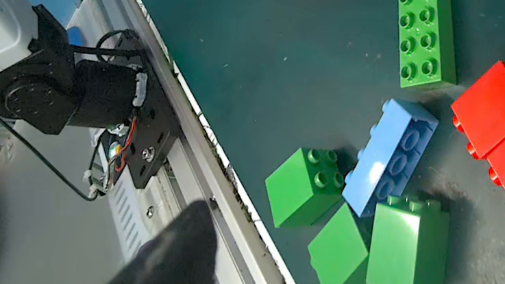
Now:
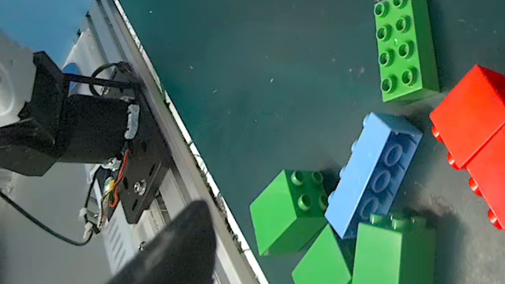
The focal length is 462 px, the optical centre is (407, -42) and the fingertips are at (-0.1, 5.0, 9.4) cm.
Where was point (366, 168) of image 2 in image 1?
[385, 152]
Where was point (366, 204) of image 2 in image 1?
[383, 185]
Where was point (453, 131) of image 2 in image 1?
[474, 122]
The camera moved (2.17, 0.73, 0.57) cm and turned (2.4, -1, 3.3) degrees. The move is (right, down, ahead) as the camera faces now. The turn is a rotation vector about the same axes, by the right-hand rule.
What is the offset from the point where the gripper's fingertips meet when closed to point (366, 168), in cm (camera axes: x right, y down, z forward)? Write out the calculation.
Match in image 1: (385, 152)
Lens distortion: small
Without the rotation = (385, 152) rotated by (-2.4, 1, -3.3) degrees = (405, 176)
Parallax in x = 405 − 366 = 39 px
Pixels from centre = 405 − 407 = -2 px
Depth = (focal length × move right − pixels from centre × move ahead) / parallax = (462 × 2.17 − (-2) × 0.57) / 39 = (1002.54 − (-1.14)) / 39 = 1003.68 / 39 = 25.7 cm
Right of the camera ≈ -2.3 cm
Down from the camera ≈ 10.9 cm
Offset = (right, down, depth) − fingertips = (-2.3, 10.9, 25.7) − (-0.1, 5.0, 9.4) = (-2.2, 5.9, 16.3) cm
Would closing now pinch that exact spot? no
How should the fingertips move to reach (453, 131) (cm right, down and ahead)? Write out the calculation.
Match in image 1: (474, 122)
Lens distortion: small
Without the rotation = (474, 122) rotated by (-2.4, 1, -3.3) degrees = (493, 140)
Parallax in x = 493 − 453 = 40 px
Pixels from centre = 493 − 407 = 86 px
Depth = (focal length × move right − pixels from centre × move ahead) / parallax = (462 × 2.17 − 86 × 0.57) / 40 = (1002.54 − 49.02) / 40 = 953.52 / 40 = 23.8 cm
Right of the camera ≈ 2.3 cm
Down from the camera ≈ 8.4 cm
Offset = (right, down, depth) − fingertips = (2.3, 8.4, 23.8) − (-0.1, 5.0, 9.4) = (2.4, 3.4, 14.4) cm
Would closing now pinch that exact spot? no
